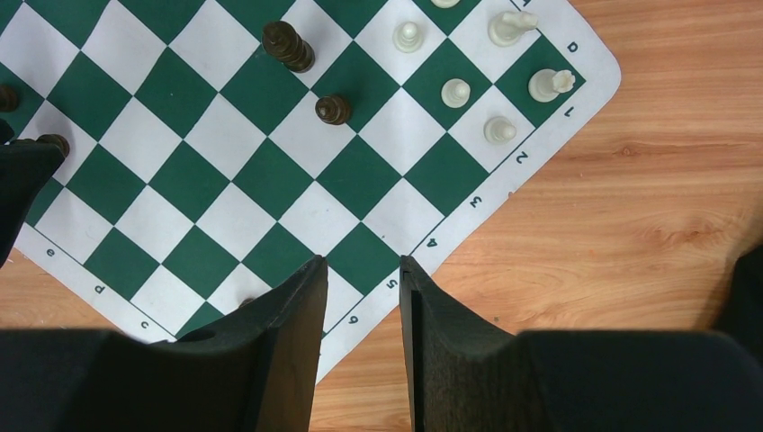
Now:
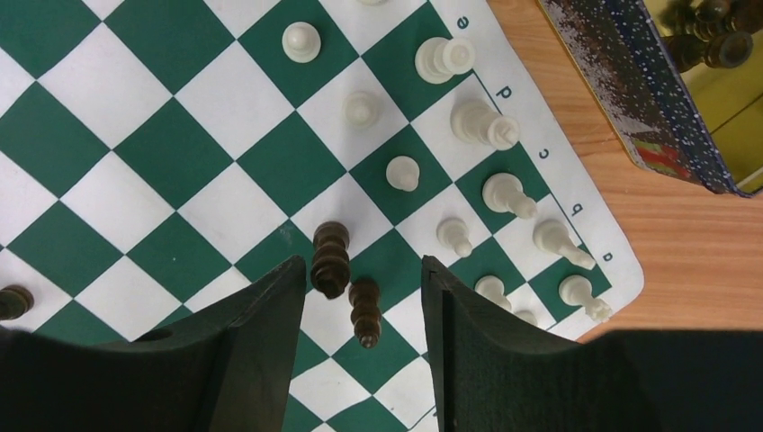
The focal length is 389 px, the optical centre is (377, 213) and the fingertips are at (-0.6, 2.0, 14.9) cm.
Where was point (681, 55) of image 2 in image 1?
out of view
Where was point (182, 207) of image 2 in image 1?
[172, 42]
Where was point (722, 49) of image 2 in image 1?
out of view
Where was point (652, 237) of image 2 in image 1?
[621, 21]
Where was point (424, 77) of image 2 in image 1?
out of view
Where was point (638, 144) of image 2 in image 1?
out of view
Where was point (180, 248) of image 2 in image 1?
[175, 83]
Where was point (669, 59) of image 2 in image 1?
out of view
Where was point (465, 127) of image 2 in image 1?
out of view
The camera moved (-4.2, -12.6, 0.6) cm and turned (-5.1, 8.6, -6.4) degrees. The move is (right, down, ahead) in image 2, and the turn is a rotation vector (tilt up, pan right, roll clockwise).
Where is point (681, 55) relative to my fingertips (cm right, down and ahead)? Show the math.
Same point in image 1: out of view, so can't triangulate
Depth ≈ 16.6 cm
Right of the camera ≈ 13.2 cm
Down from the camera ≈ -6.8 cm
From the fingertips = (right, down, depth) − fingertips = (13.2, -6.8, 16.6) − (-0.6, 2.0, 14.9) = (13.8, -8.8, 1.7) cm
Would the fingertips close on that exact spot? no
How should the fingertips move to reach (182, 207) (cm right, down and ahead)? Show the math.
Same point in image 1: (172, 42)
Lens distortion: small
Without the rotation = (172, 42) rotated by (5.1, -8.6, 6.4) degrees = (104, -50)
Parallax in y = -50 − 207 = -257 px
Pixels from centre = -50 − 213 = -263 px
Depth = (focal length × move down − pixels from centre × move ahead) ÷ parallax = (389 × (-12.6) − (-263) × 0.6) ÷ (-257) = (-4901.4 − (-157.8)) ÷ (-257) = -4743.6 ÷ (-257) = 18.5 cm
Right of the camera = (x − centre x) × depth ÷ focal length = (182 − 377) × 18.5 ÷ 389 = -9.3 cm
Down from the camera = (y − centre y) × depth ÷ focal length = (207 − 213) × 18.5 ÷ 389 = -0.3 cm
From the fingertips = (right, down, depth) − fingertips = (-9.3, -0.3, 18.5) − (-0.6, 2.0, 14.9) = (-8.7, -2.3, 3.6) cm
Would the fingertips close on that exact spot? no
